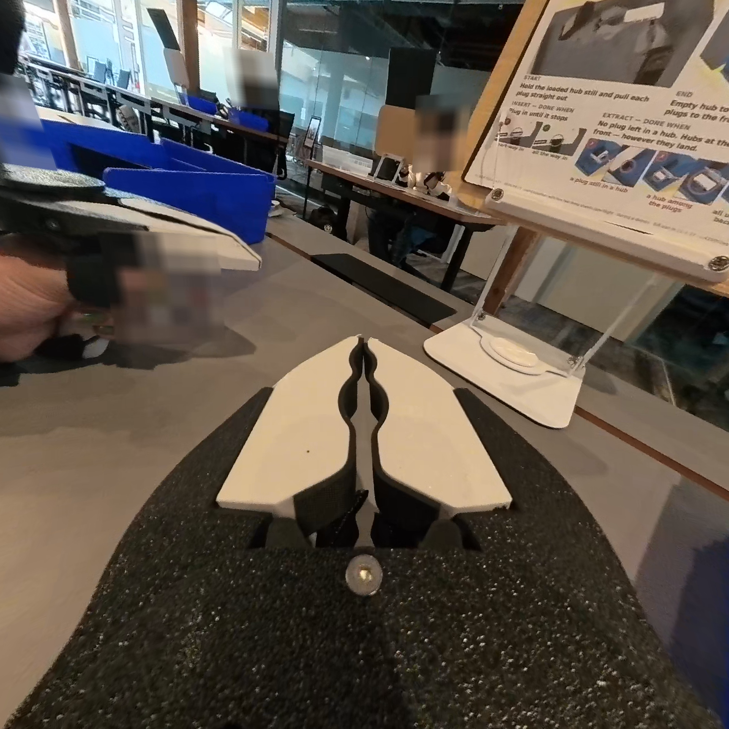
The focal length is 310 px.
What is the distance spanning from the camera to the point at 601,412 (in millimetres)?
342

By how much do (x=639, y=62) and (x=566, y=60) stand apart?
0.198ft

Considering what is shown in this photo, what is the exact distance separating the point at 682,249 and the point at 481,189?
0.19 metres

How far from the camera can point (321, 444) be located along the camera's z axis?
0.08m

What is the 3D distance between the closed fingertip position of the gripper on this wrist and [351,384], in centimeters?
4.8

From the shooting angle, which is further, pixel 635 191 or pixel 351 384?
pixel 635 191

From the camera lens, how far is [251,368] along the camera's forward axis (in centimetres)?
25.3

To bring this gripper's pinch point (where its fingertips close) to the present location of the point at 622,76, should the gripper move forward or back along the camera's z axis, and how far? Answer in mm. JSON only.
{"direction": "forward", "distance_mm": 133}

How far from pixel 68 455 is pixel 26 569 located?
5.6 cm

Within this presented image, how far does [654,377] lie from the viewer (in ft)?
8.07

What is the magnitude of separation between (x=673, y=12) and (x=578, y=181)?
0.14 metres

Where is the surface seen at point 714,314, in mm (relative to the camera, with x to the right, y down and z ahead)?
(3066, -434, 2677)

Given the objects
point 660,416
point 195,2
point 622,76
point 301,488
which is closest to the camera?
point 301,488

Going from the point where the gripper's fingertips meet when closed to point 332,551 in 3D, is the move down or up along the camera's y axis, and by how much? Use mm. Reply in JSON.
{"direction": "down", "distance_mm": 41}

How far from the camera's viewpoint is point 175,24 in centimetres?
456.6

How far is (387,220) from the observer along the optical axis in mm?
2181

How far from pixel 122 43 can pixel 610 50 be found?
294.46 inches

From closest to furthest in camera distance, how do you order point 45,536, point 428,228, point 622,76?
point 45,536
point 622,76
point 428,228

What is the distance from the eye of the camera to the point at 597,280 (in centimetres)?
302.9

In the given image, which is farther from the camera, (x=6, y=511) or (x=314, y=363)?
(x=6, y=511)

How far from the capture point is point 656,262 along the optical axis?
0.27 metres

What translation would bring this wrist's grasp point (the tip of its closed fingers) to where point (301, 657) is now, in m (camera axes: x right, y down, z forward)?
(-0.008, 0.049, -0.103)

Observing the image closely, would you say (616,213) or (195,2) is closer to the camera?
(616,213)

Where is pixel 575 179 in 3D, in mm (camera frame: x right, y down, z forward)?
(206, -181, 299)

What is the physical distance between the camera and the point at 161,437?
182 mm

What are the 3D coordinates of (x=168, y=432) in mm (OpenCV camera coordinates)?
(-120, 42, 186)

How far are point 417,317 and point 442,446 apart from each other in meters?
0.37
